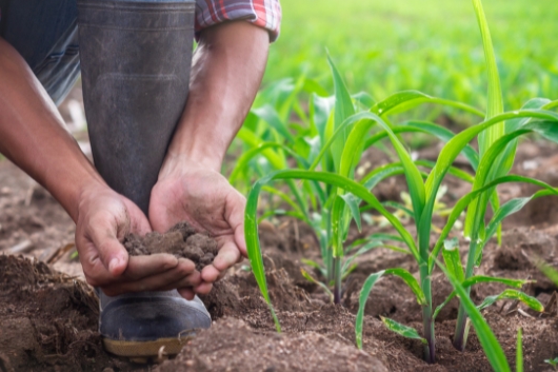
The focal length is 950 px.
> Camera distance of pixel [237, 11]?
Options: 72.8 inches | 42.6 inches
42.6 inches
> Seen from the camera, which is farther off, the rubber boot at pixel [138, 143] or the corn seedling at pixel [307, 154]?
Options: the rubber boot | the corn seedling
the corn seedling
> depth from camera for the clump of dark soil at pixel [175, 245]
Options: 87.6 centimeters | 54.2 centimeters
87.6 centimeters
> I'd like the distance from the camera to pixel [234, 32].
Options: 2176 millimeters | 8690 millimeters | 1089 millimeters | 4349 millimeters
1089 millimeters
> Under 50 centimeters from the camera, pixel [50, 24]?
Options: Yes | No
No
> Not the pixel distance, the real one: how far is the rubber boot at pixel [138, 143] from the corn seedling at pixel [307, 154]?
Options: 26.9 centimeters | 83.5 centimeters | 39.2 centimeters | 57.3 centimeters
26.9 centimeters
